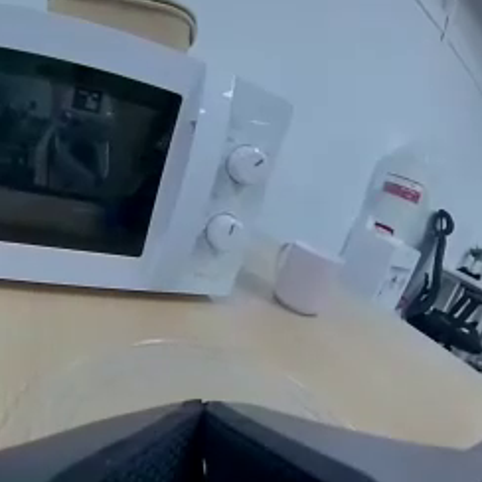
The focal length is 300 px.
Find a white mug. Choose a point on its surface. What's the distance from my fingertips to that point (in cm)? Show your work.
Where the fingertips would meet: pixel (220, 389), depth ≈ 11.0 cm
White mug: pixel (305, 271), depth ≈ 41.5 cm
Forward = object depth - fingertip depth = 41.5 - 11.0 = 30.5 cm
Right of the fingertips ≈ 14.3 cm
Down from the fingertips ≈ -2.5 cm
Distance = sqrt(forward^2 + right^2 + down^2) = sqrt(30.5^2 + 14.3^2 + (-2.5)^2) = 33.8 cm
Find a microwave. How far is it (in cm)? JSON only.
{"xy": [0, 141], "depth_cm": 22.0}
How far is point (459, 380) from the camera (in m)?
0.361
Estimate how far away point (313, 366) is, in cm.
30.9
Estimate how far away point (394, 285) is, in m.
1.397
